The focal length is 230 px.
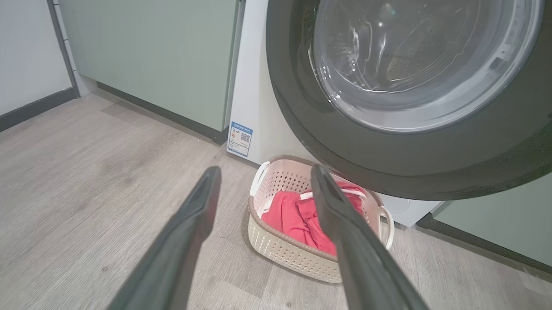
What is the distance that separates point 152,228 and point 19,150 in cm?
47.9

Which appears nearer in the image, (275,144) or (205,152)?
(275,144)

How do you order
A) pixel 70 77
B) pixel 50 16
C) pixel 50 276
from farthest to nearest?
pixel 70 77, pixel 50 16, pixel 50 276

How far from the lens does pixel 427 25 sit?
1.365ft

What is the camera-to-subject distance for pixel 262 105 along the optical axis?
23.57 inches

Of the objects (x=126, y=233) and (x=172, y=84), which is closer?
(x=126, y=233)

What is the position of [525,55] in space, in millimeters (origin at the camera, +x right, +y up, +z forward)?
(409, 164, 357)

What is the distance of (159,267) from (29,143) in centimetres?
89.9

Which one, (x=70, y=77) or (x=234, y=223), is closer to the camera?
(x=234, y=223)

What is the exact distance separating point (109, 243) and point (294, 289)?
0.422m

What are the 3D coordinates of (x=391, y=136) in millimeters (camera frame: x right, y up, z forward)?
(232, 37, 461)

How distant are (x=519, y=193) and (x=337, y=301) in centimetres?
50.6

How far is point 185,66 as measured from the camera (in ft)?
2.034

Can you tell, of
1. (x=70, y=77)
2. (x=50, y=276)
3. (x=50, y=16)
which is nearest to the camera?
(x=50, y=276)

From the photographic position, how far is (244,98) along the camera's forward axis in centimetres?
60.2

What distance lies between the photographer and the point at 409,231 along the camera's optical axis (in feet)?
2.329

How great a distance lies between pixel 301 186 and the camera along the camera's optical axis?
0.632 meters

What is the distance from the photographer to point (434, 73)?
0.456 m

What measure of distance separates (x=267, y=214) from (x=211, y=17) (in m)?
0.490

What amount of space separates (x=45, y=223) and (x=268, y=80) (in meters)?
0.605

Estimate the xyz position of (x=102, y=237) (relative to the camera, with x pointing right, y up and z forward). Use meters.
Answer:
(-0.387, -0.185, 0.488)

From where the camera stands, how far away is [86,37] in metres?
0.671

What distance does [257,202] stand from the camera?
549 millimetres
